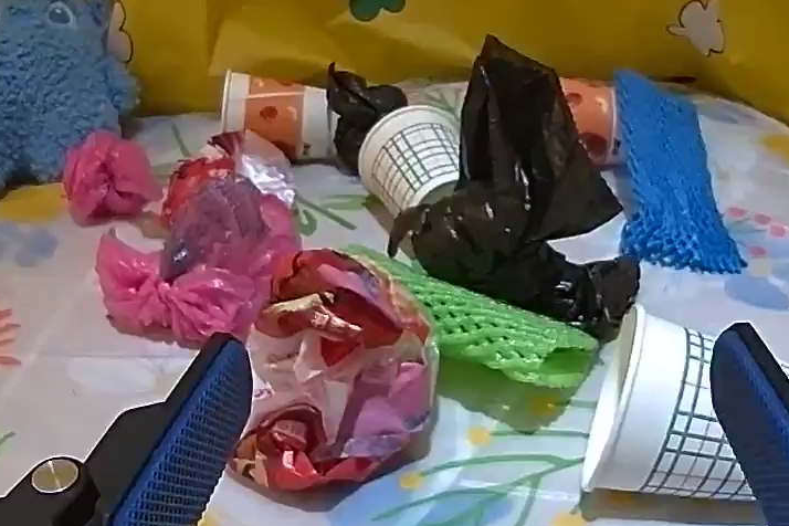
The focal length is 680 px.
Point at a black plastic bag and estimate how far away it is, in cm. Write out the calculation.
Position in the image: (357, 102)
Endpoints: (340, 165), (368, 83)
Apparent size = √((368 − 340)² + (165 − 83)²) = 87 px
Real size ≈ 6.4 cm
Depth = focal length × real size / apparent size = 680 × 6.4 / 87 = 50.0 cm
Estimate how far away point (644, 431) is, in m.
0.198
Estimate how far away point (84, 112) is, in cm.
45.1
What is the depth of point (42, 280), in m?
0.333
